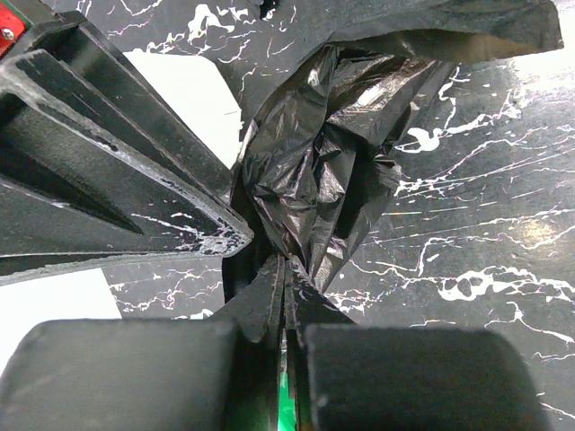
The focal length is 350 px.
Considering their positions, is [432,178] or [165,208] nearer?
[165,208]

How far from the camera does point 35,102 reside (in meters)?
0.072

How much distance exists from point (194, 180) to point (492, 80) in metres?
0.236

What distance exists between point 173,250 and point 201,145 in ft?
0.170

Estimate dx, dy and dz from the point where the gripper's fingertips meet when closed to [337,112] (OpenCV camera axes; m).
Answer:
(0.025, -0.070, 0.017)

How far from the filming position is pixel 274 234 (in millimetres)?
146

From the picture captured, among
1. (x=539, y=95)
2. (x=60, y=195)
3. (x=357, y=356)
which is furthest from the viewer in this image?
(x=539, y=95)

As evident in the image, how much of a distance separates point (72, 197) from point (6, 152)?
0.017 meters

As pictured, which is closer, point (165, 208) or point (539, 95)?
point (165, 208)

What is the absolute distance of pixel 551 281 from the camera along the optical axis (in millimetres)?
261

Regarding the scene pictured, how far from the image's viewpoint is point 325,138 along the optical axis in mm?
165

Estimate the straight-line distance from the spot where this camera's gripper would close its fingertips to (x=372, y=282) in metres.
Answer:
0.207

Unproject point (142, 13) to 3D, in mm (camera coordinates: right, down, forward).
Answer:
(-159, -223, 376)

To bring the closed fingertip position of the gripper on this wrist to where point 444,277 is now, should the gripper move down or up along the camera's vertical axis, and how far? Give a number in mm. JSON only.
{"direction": "down", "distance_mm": 31}

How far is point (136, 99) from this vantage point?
130mm

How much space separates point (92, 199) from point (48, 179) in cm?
1.2

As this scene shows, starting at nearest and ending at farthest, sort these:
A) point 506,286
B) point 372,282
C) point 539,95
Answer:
point 539,95, point 506,286, point 372,282

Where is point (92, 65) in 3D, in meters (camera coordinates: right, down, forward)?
(-0.069, -0.054, 0.122)

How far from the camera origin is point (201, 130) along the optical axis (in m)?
0.301

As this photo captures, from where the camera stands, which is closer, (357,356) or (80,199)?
(357,356)

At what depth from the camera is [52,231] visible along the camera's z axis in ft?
0.318

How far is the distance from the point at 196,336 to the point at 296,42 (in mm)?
313

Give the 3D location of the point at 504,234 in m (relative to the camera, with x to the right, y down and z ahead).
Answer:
(0.166, 0.012, 0.268)

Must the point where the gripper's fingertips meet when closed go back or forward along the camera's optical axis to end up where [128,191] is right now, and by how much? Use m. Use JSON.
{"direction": "back", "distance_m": 0.050}

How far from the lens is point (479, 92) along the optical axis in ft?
0.819

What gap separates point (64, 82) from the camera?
0.258 feet

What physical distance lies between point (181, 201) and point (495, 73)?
24.3cm
